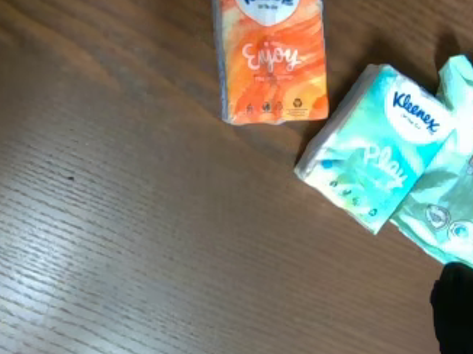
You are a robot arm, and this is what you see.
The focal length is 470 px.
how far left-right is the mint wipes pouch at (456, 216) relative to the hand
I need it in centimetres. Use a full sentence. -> With respect to the gripper tips, the lateral displacement of the mint wipes pouch at (456, 216) is 13.8 cm to the right.
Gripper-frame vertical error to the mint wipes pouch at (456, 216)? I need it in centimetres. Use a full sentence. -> For the arm to point straight at the mint wipes pouch at (456, 216), its up/down shift in gripper coordinates is 8.1 cm down.
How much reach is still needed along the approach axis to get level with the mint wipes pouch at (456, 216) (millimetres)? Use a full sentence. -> Only counting the approach direction, the mint wipes pouch at (456, 216) is forward of the fingertip plane by 131 mm.
